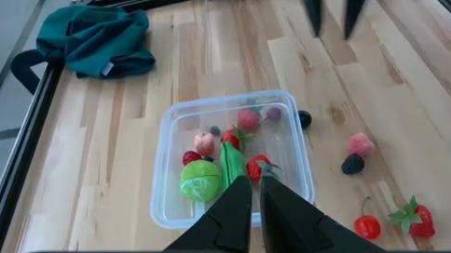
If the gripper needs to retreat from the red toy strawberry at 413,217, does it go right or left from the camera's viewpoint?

left

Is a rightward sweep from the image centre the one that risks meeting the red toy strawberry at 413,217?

yes

